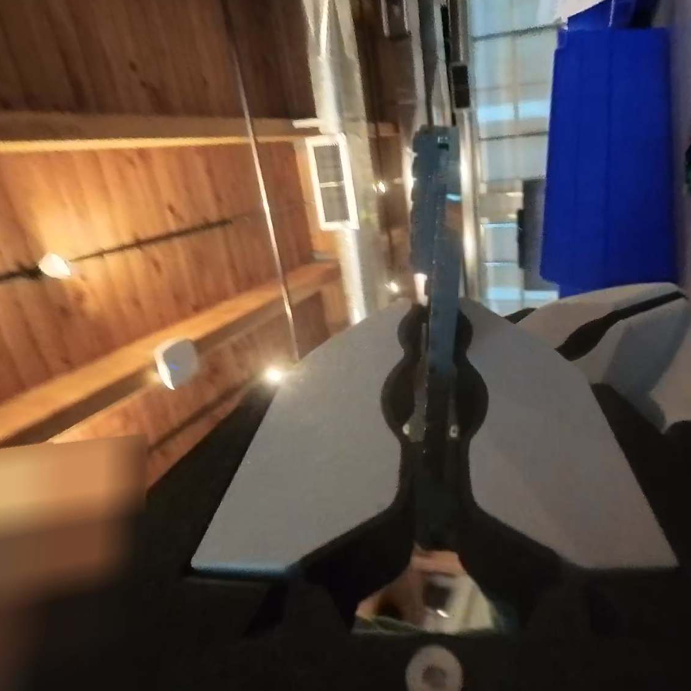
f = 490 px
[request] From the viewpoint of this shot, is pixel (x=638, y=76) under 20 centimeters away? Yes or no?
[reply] No
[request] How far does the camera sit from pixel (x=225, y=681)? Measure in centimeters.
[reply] 5.3 centimeters
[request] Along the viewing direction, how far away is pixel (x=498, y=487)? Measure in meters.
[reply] 0.072 meters
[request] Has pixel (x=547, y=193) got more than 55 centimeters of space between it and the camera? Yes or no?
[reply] No
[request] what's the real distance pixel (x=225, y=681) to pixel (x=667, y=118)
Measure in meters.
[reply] 0.493 meters
